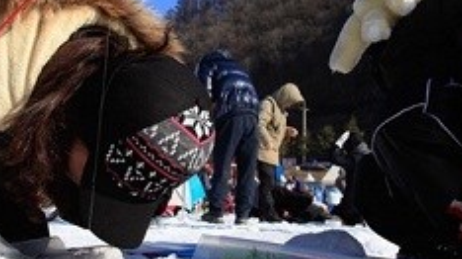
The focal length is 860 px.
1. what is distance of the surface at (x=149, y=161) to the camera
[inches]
approximately 49.5 in
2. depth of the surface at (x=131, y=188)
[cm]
approximately 129.0 cm
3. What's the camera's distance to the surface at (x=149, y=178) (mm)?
approximately 1279 mm
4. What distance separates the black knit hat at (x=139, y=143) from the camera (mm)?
approximately 1243 mm
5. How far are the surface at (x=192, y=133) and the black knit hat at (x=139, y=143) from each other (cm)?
approximately 8.9 cm
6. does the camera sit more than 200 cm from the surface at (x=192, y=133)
nope
